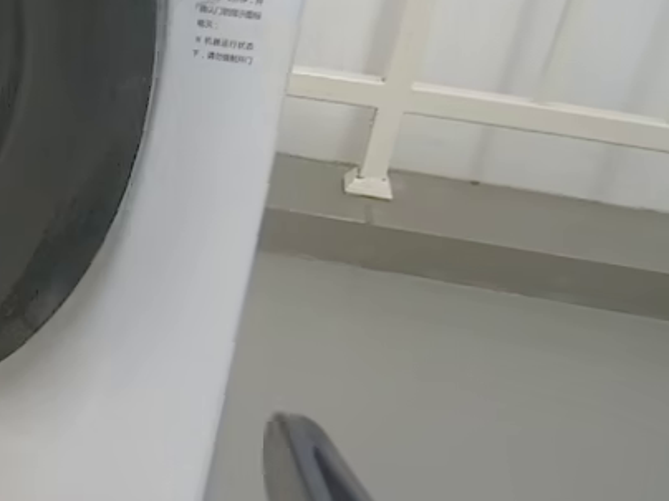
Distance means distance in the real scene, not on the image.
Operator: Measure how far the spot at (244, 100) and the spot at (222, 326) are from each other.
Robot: 124mm
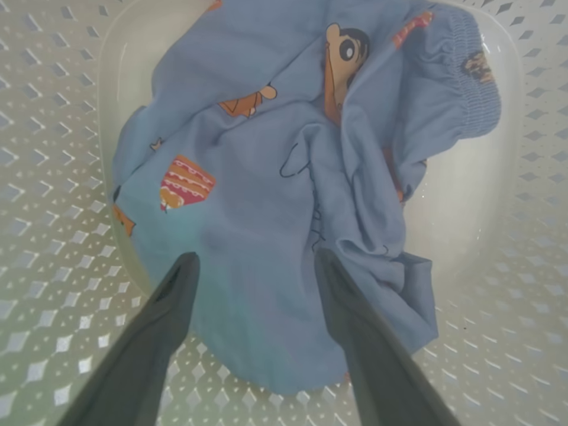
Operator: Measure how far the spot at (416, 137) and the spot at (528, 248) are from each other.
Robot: 99mm
